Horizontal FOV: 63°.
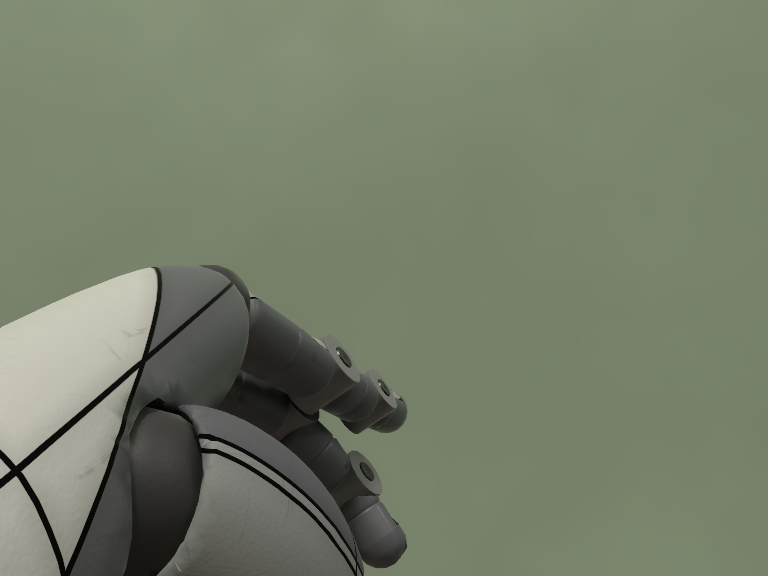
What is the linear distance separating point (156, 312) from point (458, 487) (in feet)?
0.793

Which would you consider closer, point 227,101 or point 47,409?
point 47,409

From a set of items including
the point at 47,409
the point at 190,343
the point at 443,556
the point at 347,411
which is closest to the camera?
the point at 47,409

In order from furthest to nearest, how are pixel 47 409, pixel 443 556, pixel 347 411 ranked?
pixel 443 556
pixel 347 411
pixel 47 409

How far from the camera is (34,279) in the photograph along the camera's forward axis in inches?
12.53

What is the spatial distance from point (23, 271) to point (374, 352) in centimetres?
18.2

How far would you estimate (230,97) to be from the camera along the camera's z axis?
0.337 m

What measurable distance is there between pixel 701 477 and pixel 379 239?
20.2 cm

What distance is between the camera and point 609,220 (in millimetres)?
334

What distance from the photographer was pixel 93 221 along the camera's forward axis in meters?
0.324

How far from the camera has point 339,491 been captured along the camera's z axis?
18.8 cm

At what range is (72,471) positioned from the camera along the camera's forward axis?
6.7 cm

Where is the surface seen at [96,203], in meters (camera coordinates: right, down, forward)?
(-0.148, -0.044, 0.325)

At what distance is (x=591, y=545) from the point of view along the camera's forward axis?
309 millimetres

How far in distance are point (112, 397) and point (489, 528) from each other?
266mm

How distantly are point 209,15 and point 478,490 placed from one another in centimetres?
28.8

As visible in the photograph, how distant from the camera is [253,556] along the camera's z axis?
8.2cm

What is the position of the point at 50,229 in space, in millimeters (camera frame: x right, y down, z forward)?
(-171, -30, 322)

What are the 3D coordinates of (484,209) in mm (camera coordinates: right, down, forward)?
(53, -41, 333)

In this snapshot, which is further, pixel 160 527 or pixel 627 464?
pixel 627 464

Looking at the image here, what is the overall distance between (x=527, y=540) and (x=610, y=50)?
0.264 meters

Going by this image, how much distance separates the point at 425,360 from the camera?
0.320 metres

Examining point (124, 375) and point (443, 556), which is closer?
point (124, 375)
